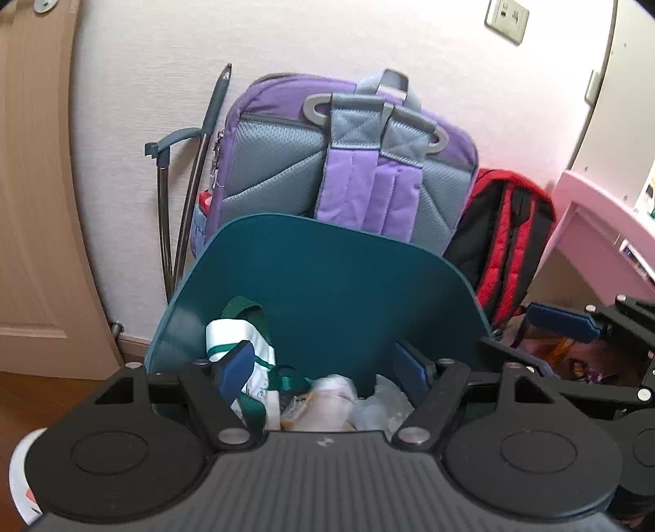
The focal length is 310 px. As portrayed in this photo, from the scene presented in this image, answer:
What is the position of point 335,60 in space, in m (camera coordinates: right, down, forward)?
(0.015, -0.312, 0.377)

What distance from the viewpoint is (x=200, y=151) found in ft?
1.37

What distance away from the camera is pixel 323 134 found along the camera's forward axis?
0.861 ft

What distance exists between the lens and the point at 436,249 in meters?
0.38

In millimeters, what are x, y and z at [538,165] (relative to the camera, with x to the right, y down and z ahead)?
(437, -215, 486)

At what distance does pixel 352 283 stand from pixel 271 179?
0.13m

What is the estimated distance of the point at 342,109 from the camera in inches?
9.59

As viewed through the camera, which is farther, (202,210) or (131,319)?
(131,319)

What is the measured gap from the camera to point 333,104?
241 mm

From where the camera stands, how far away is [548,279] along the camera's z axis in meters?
0.69

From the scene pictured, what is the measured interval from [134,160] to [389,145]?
440 millimetres

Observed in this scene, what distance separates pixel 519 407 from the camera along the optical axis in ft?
0.20

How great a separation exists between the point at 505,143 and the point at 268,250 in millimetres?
483

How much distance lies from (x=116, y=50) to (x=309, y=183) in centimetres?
42.4

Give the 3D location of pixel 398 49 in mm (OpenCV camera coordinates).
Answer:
(111, -336, 366)

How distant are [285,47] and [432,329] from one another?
1.392 ft

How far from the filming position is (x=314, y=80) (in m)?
0.24

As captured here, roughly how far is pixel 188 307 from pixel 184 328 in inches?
0.56

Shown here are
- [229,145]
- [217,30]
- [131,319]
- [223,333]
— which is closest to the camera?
[223,333]

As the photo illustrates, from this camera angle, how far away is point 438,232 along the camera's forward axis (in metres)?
0.35

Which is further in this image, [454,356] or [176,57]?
[176,57]

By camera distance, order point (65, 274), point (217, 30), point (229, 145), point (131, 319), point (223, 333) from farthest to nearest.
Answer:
point (131, 319) → point (65, 274) → point (217, 30) → point (229, 145) → point (223, 333)

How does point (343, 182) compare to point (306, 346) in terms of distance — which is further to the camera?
point (306, 346)
